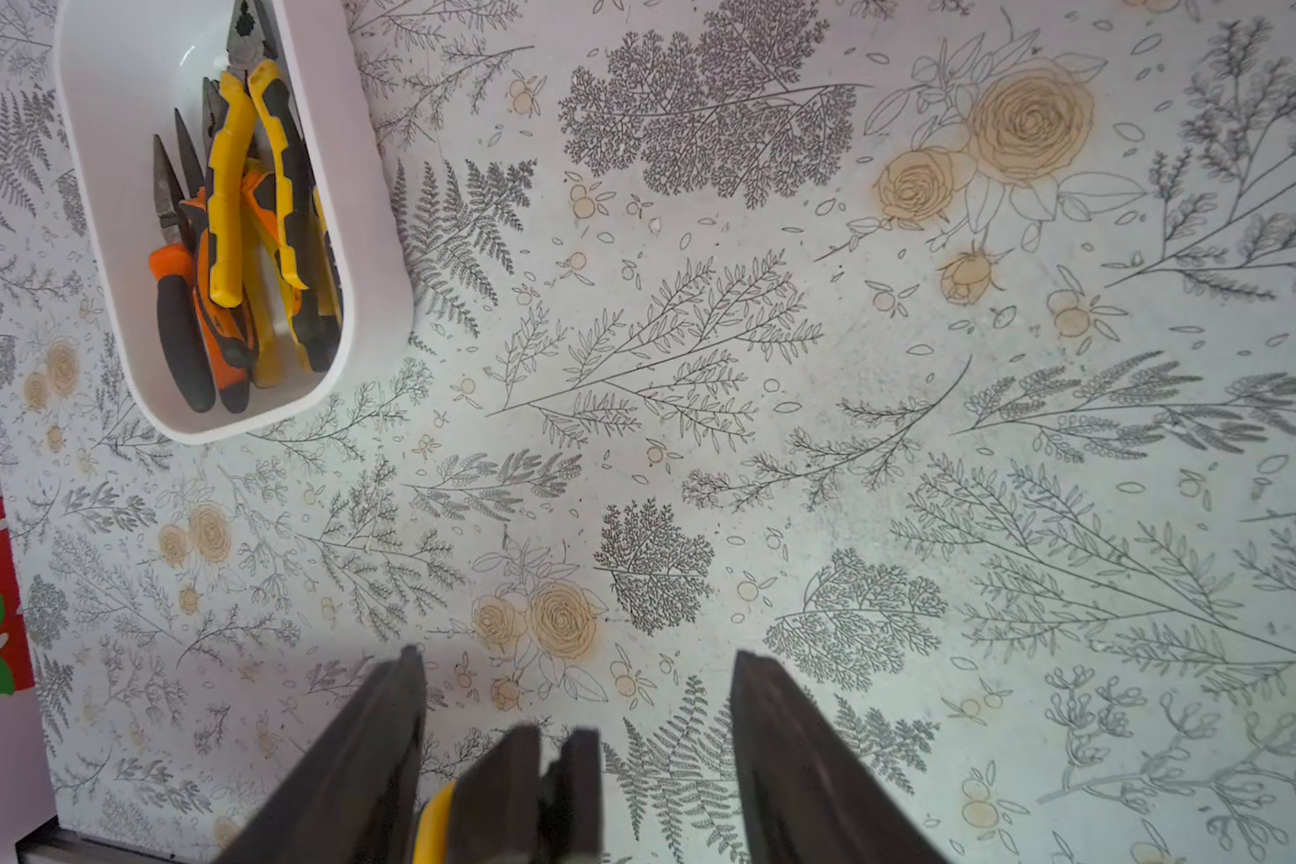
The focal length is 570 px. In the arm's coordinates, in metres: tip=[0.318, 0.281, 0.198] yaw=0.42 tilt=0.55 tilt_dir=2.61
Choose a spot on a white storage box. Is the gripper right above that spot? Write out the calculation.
White storage box: pixel (141, 25)
Going straight down, the gripper lands at: (573, 698)
Gap right in the picture ≈ -0.320 m
Gap up in the picture ≈ 0.234 m
Picture right, in the arm's axes = (cos(yaw), sin(yaw)) = (cos(0.42), sin(0.42)) = (0.913, 0.408)
Picture up, in the arm's axes = (-sin(yaw), cos(yaw)) = (-0.408, 0.913)
Move = gap right × picture right + gap up × picture up = -0.320 × (0.913, 0.408) + 0.234 × (-0.408, 0.913) = (-0.388, 0.083) m
Goal = tip + move = (0.318, 0.281) + (-0.388, 0.083) = (-0.070, 0.364) m
Distance to move = √((-0.388)² + 0.083²) = 0.397 m
Lined up (within 0.02 m)? 0.397 ≥ 0.02, so no
